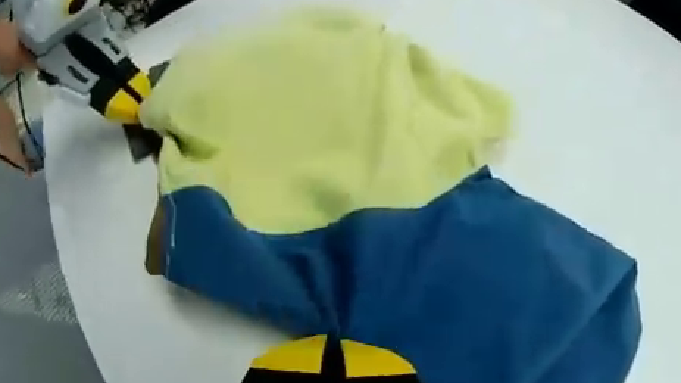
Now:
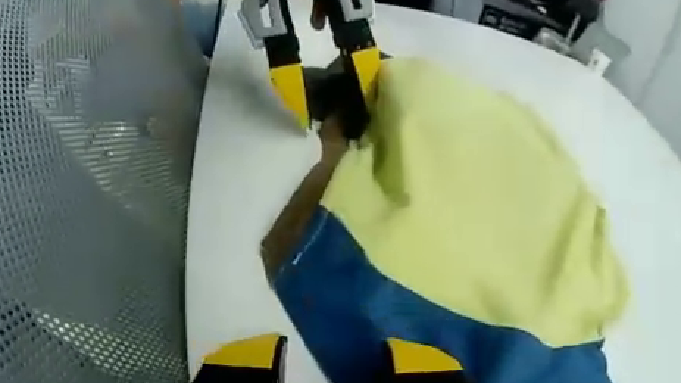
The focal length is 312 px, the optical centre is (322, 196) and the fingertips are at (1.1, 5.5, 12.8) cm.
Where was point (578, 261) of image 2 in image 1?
[408, 108]
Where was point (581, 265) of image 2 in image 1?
[416, 110]
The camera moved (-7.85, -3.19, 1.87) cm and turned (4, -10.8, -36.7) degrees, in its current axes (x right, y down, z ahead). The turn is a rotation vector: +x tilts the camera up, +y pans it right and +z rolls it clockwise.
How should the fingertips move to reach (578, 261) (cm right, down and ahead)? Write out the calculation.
In image 1: (408, 108)
Lens distortion: too large to triangulate
Depth by eye ~ 15.6 cm
Right of the camera ~ 17.5 cm
Down from the camera ~ 4.4 cm
From the fingertips = (right, down, depth) - fingertips = (17.5, 4.4, 15.6) - (1.1, 5.5, 12.8) = (16.4, -1.1, 2.8) cm
Between the fingers? no
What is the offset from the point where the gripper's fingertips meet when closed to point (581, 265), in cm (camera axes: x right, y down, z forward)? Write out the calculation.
In image 1: (416, 110)
Lens distortion: too large to triangulate
Depth by eye ~ 15.5 cm
Right of the camera ~ 17.8 cm
Down from the camera ~ 4.8 cm
From the fingertips = (right, down, depth) - fingertips = (17.8, 4.8, 15.5) - (1.1, 5.5, 12.8) = (16.7, -0.7, 2.7) cm
Between the fingers? no
